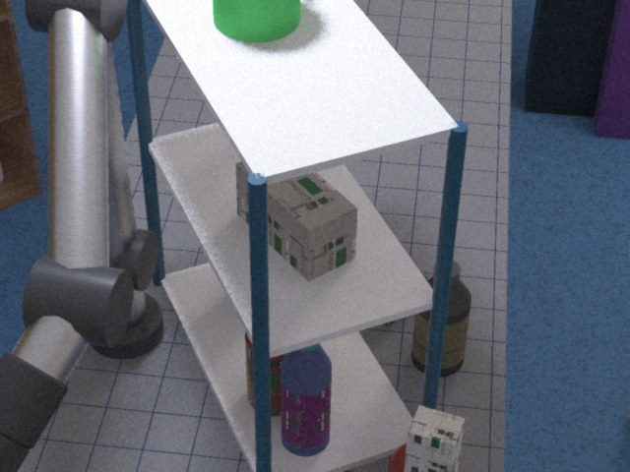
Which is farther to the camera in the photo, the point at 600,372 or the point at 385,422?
the point at 600,372

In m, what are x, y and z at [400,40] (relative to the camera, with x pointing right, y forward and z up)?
(0.138, 2.090, 0.317)

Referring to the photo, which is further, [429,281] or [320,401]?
[429,281]

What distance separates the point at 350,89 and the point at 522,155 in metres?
2.187

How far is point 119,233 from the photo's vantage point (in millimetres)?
1448

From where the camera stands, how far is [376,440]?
146.3 cm

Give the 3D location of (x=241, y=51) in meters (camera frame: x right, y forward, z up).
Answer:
(-0.071, 1.256, 0.180)

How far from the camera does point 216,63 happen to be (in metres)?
1.240

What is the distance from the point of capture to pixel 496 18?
2.144 metres

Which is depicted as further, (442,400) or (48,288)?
(442,400)

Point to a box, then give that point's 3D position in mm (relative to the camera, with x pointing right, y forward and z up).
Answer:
(305, 222), at (-9, 1295, 13)

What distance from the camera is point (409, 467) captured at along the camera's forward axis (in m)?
1.284

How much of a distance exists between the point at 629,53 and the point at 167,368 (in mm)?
2017

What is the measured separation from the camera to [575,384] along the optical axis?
2751 mm

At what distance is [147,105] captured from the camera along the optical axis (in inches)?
57.89

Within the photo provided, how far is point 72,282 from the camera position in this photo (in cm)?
113.3

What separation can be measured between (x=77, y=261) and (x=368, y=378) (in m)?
0.496

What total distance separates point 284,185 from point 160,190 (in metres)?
0.499
